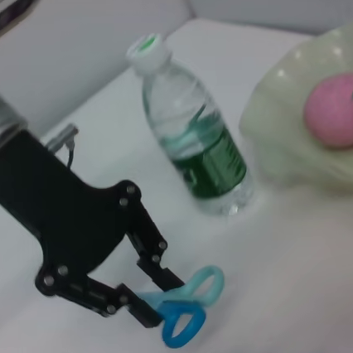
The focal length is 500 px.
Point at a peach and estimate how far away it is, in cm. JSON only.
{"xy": [345, 109], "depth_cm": 42.2}
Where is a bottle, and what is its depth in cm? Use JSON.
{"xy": [194, 134], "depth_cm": 42.0}
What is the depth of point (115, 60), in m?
0.859
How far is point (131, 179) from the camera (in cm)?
60.2
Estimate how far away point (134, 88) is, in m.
0.781
